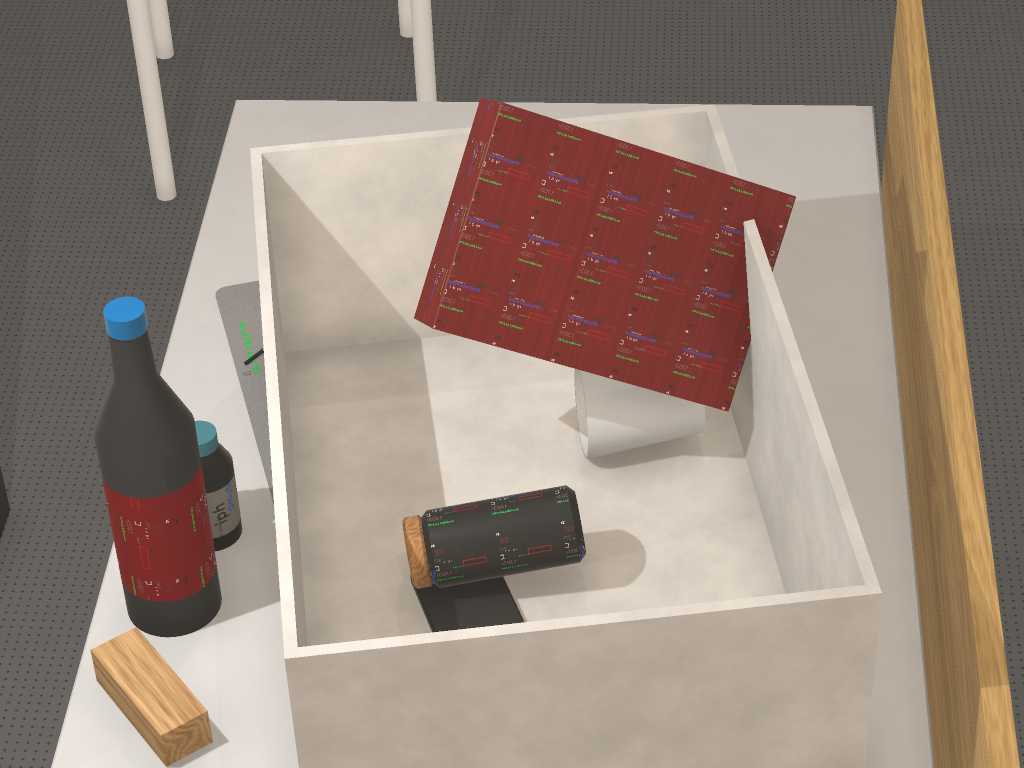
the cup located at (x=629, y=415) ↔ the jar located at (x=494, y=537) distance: 0.19 meters
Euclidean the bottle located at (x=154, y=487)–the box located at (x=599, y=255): 0.39 meters
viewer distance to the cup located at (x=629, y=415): 1.99 meters
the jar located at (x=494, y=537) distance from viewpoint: 1.87 meters
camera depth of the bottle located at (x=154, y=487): 1.79 meters
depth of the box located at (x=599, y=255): 1.89 meters
